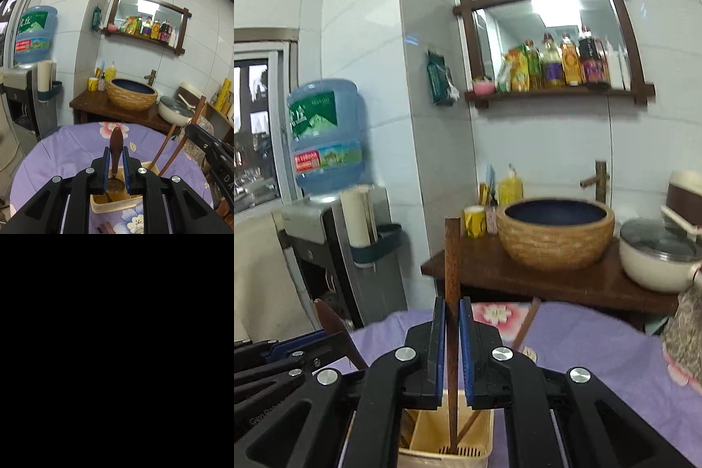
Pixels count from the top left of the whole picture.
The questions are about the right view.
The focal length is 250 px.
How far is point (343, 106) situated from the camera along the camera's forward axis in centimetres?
67.0

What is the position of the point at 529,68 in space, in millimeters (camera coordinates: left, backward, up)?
(-238, -776, 612)

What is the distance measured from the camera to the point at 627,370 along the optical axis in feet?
1.066

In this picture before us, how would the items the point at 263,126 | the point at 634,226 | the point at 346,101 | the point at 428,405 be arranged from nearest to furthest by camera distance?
the point at 428,405
the point at 634,226
the point at 346,101
the point at 263,126

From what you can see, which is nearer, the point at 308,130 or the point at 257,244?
the point at 308,130

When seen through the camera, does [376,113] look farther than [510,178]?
No

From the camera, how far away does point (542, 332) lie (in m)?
0.468

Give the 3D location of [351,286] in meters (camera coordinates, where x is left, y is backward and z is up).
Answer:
(0.384, -0.761, -0.173)

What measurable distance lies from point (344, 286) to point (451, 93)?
29.29 inches

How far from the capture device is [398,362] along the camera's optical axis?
0.072m

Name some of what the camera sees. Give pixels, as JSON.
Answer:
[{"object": "chopstick", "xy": [451, 261]}]

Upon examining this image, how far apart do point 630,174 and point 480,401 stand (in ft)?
3.343

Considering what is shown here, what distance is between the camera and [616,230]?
86.7cm

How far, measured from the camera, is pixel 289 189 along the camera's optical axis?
33.02 inches

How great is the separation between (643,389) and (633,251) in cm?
35.2

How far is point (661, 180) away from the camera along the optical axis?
75.7 cm

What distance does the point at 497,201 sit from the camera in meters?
1.036

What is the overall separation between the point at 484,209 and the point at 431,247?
0.900 ft
